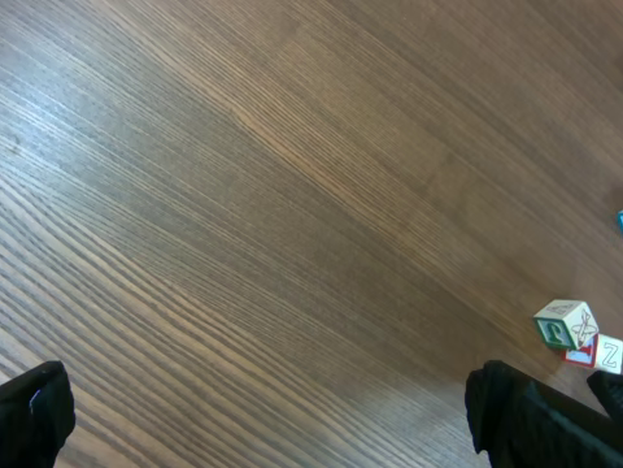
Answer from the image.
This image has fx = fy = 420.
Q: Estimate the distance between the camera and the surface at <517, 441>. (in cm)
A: 8.5
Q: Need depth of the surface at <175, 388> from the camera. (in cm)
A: 27.2
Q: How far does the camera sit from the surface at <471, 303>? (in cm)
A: 36.5
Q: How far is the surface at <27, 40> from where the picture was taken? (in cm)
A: 26.0
